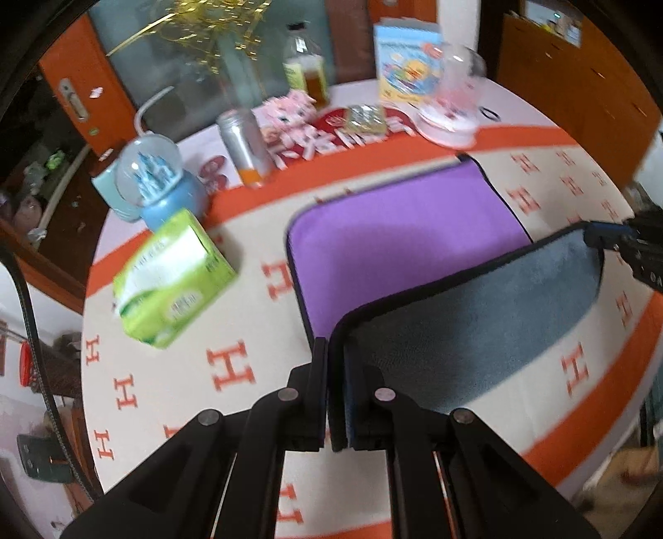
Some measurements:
Operator: Along the viewing direction, how far away is the spot at pixel (149, 348)?
A) 0.492 metres B) 0.248 metres
Robot: B) 0.248 metres
Operator: Which of these two is further from the camera: the spot at pixel (523, 434), the spot at pixel (395, 151)?
A) the spot at pixel (395, 151) B) the spot at pixel (523, 434)
Robot: A) the spot at pixel (395, 151)
Operator: Could you figure out which of the spot at pixel (212, 95) and the spot at pixel (179, 183) is farther away?
A) the spot at pixel (179, 183) B) the spot at pixel (212, 95)
Robot: B) the spot at pixel (212, 95)
Operator: Please compare the spot at pixel (454, 285) and the spot at pixel (309, 140) and say which is nearer to the camera.
A) the spot at pixel (454, 285) B) the spot at pixel (309, 140)
Robot: A) the spot at pixel (454, 285)
